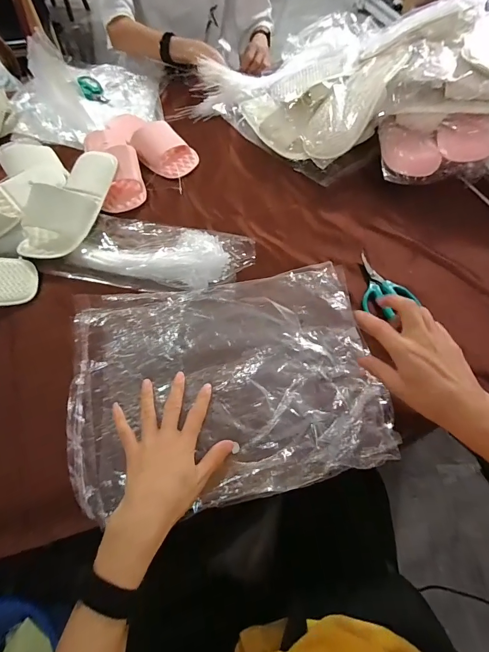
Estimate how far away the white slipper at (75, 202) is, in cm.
57.6
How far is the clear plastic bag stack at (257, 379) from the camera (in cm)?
44.1
